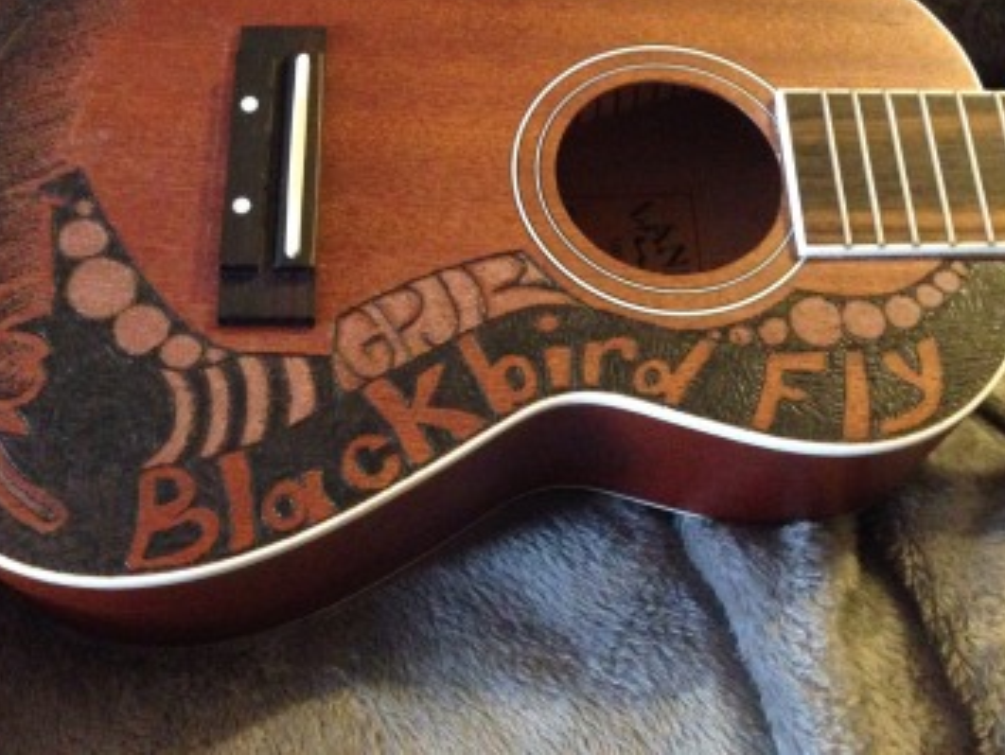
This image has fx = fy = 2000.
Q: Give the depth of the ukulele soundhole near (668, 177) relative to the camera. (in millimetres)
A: 564 millimetres
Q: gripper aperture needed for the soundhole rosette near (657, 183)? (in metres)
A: 0.076 metres
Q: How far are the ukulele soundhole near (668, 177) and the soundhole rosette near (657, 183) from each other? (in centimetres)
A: 0.4 centimetres
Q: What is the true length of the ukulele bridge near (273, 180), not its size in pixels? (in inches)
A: 3.0 inches
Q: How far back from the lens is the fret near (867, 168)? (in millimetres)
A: 514 millimetres
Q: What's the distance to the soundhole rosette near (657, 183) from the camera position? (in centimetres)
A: 56.5 centimetres
